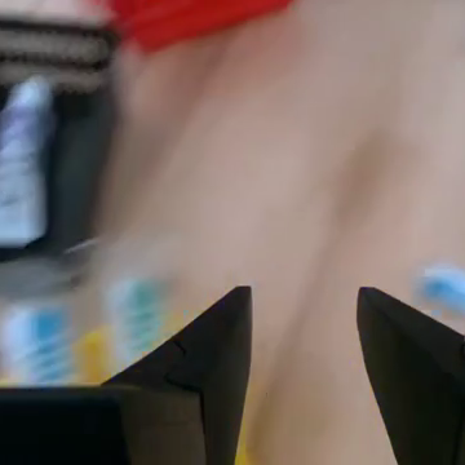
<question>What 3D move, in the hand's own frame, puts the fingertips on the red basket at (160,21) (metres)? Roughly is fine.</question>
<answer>left 0.08m, up 0.09m, forward 0.20m</answer>
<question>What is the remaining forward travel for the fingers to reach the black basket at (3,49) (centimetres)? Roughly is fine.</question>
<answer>17cm</answer>
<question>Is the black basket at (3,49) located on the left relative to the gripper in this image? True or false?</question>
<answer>true</answer>
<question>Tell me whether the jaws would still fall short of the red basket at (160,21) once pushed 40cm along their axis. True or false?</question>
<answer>false</answer>
